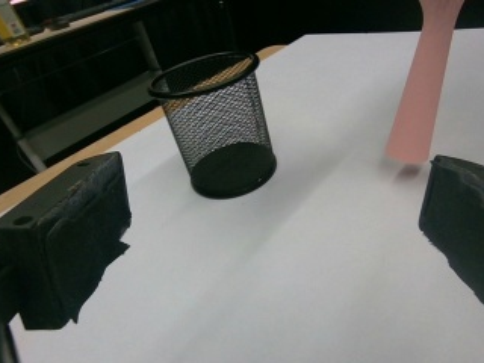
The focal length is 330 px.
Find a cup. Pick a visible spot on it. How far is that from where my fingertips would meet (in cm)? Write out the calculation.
Where the fingertips would meet: pixel (280, 187), depth ≈ 11.2 cm
Cup: pixel (221, 126), depth ≈ 24.6 cm
Ahead = object depth - fingertip depth = 24.6 - 11.2 = 13.4 cm
Right of the fingertips ≈ -3.2 cm
Down from the fingertips ≈ -4.3 cm
Distance = √(ahead² + right² + down²) = √(13.4² + (-3.2)² + (-4.3)²) = 14.4 cm
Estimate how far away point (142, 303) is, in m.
0.21
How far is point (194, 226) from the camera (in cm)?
26.4
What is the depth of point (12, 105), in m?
1.46
